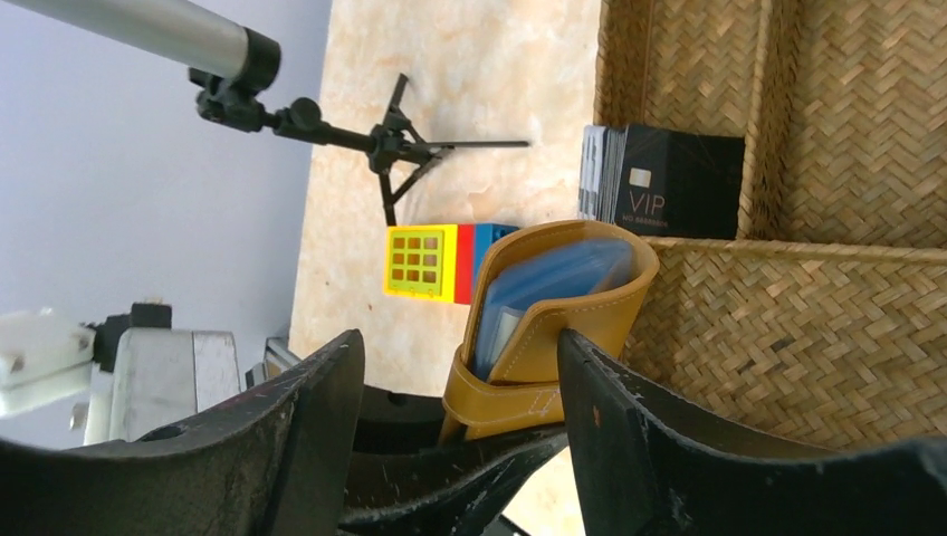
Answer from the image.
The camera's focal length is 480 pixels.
How far must the end effector move forward until its tips are level with the silver tube near (145,28)? -> It's 16.4 centimetres.
Is the small black tripod near (391,140) beyond where the jaws end up after a 13 centimetres advance along their pointing direction? True or false? -> true
The woven tray near (849,134): nearer than 16 centimetres to the end effector's fingertips? True or false? -> false
What's the distance between the gripper's fingertips and the card holder near (508,391)? -> I'd put it at 3.1 centimetres.
